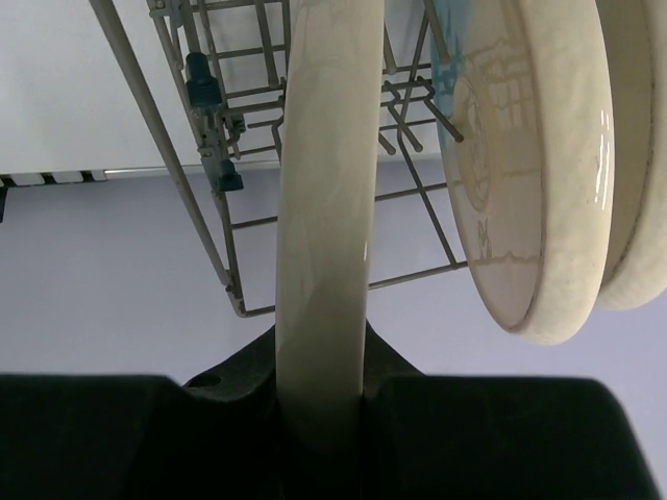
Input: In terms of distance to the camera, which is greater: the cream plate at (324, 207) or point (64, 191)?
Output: Point (64, 191)
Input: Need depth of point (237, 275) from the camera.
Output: 230 mm
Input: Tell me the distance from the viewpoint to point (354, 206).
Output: 64 mm
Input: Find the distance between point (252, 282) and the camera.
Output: 377 mm
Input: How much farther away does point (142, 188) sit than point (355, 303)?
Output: 328 mm
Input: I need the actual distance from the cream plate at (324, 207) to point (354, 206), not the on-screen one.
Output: 5 mm
